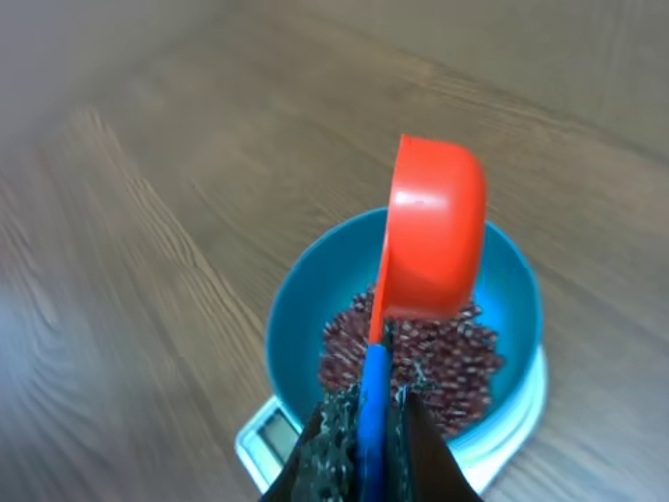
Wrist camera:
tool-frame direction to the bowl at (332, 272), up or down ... down
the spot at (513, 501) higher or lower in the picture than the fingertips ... lower
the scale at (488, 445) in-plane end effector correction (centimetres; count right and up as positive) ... 6.2, -15.3
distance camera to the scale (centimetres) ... 27.7
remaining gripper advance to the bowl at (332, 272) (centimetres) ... 22.5
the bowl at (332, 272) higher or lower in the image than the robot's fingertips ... higher
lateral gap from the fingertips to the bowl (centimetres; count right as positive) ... -4.2
